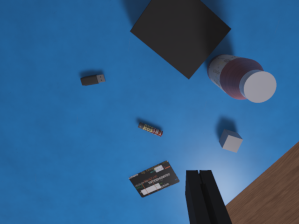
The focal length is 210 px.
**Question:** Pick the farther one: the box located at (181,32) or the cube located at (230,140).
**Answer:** cube

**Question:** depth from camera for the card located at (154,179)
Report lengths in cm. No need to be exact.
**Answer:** 40

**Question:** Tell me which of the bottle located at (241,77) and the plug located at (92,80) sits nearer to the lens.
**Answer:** bottle

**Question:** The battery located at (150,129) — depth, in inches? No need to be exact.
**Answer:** 14

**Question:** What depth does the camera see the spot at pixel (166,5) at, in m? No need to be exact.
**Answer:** 0.26

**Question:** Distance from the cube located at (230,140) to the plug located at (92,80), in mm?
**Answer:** 246

